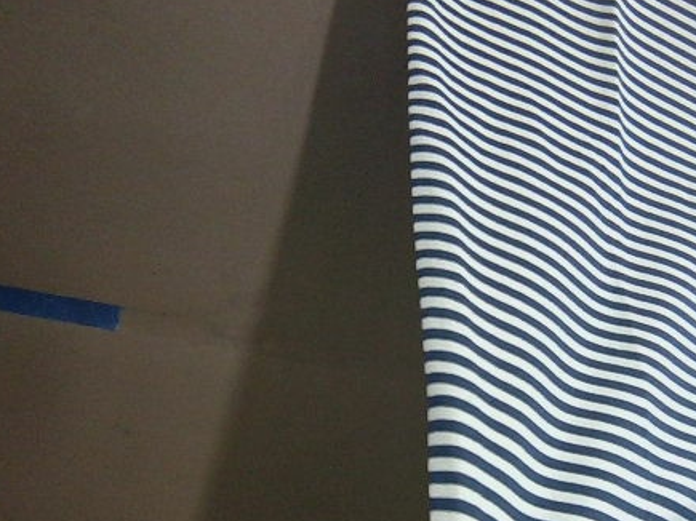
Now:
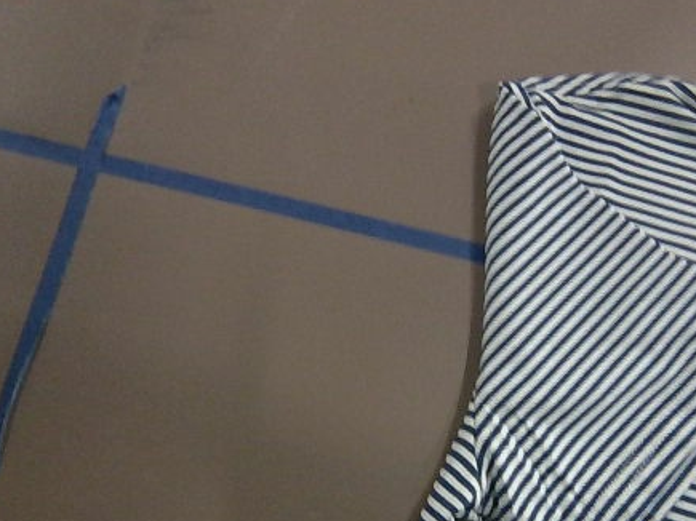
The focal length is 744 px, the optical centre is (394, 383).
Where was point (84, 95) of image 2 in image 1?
out of view
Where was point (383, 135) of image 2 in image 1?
out of view
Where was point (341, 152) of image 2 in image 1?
out of view
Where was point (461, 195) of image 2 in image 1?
out of view
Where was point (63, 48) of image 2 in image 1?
out of view
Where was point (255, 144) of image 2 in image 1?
out of view
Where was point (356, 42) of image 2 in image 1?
out of view
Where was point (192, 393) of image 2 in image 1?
out of view
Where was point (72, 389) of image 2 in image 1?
out of view
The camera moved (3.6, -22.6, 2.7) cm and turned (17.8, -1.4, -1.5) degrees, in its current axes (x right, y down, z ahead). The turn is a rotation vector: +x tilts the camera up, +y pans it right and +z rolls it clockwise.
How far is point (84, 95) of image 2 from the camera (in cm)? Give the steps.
Same point in image 1: out of view, so can't triangulate
Depth by eye ≈ 36.7 cm
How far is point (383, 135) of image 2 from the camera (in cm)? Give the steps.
Same point in image 1: out of view, so can't triangulate
Depth by eye ≈ 37.4 cm
